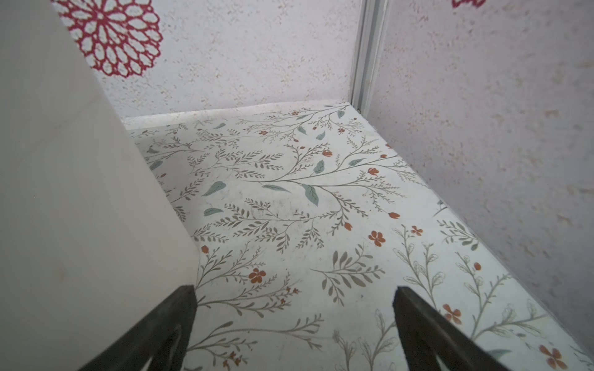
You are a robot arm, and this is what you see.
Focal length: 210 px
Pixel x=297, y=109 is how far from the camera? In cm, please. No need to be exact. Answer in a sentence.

Relative to the camera, pixel x=297, y=109 sits at a depth of 45cm.

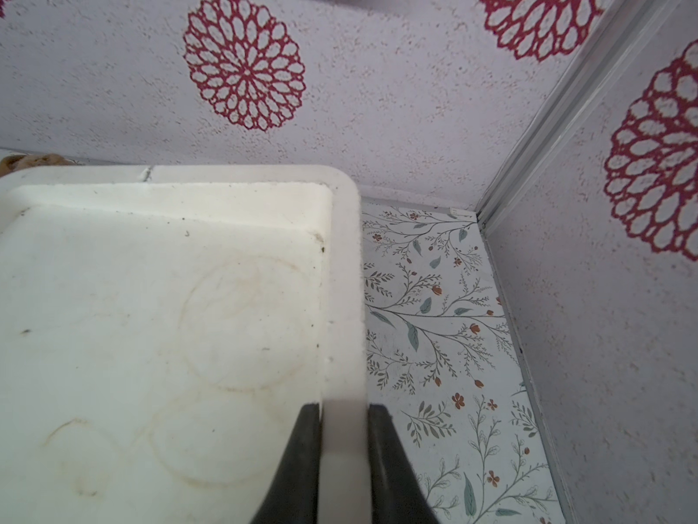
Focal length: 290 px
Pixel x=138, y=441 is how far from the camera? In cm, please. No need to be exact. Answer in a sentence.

Relative to the camera, pixel x=138, y=441 sits at a depth of 11cm.

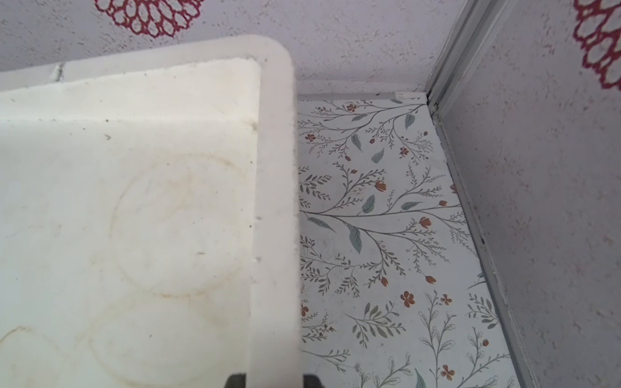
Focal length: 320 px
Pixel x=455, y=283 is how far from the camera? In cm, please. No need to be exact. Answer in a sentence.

Relative to the camera, pixel x=455, y=283 sits at a depth of 41cm.

